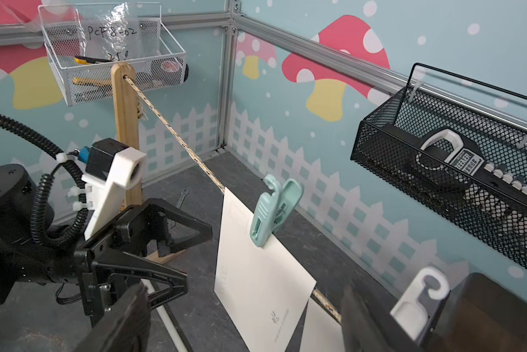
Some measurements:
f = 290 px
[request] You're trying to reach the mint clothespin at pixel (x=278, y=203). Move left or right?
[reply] Right
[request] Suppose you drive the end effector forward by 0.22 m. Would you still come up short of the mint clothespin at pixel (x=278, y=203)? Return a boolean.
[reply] False
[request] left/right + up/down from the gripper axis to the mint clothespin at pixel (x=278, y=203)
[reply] Right: 0.022 m and down: 0.027 m
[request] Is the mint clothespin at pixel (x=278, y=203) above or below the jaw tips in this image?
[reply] Above
